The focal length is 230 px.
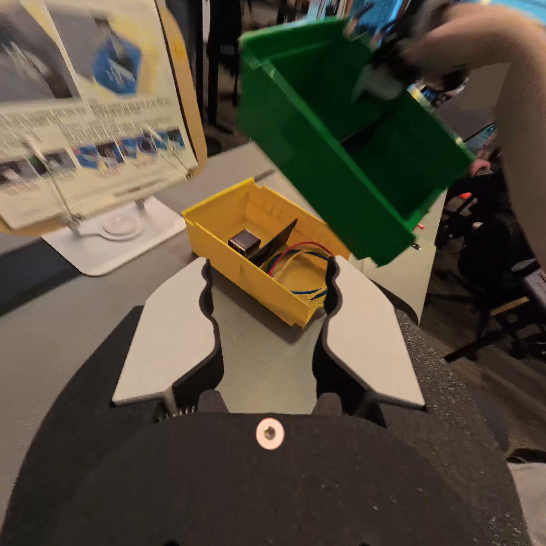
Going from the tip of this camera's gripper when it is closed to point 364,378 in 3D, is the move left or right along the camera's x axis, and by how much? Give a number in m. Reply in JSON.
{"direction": "right", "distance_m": 0.027}

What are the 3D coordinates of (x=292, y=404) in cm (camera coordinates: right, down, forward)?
(3.1, 20.7, 36.0)

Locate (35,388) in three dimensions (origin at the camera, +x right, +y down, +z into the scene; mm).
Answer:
(-305, 148, 295)

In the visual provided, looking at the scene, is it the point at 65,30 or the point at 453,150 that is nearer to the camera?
the point at 65,30

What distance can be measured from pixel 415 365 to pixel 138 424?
0.076 m

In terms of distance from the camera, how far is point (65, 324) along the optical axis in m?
0.348

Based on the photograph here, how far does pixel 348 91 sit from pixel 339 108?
0.079 ft

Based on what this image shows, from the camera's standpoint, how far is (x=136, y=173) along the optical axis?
35.7 cm

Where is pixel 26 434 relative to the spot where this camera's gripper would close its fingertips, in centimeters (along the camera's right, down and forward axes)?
(-28.7, 19.7, 12.4)

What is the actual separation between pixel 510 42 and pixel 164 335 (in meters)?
0.418

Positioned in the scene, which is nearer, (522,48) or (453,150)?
(522,48)

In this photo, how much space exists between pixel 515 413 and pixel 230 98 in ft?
12.477

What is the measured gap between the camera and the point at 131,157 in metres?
0.347

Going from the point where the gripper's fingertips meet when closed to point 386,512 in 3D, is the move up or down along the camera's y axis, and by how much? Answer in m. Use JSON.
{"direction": "down", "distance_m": 0.050}

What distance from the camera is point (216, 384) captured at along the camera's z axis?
0.077m

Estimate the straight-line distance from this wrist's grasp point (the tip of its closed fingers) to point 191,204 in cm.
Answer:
51.5

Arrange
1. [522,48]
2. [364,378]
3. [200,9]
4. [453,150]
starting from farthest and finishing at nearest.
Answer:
1. [200,9]
2. [453,150]
3. [522,48]
4. [364,378]

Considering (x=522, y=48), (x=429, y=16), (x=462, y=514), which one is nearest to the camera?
(x=462, y=514)

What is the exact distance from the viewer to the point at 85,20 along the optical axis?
265 millimetres

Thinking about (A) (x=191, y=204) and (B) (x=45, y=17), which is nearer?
(B) (x=45, y=17)

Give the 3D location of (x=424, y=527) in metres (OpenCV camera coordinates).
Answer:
(0.025, 0.042, 0.038)

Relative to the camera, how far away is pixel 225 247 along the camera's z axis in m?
0.396

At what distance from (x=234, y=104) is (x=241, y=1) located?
2.699 feet

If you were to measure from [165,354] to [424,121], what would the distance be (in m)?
0.452

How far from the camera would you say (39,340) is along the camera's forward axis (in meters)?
0.327

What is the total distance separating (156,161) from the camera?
377mm

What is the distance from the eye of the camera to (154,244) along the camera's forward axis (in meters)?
0.475
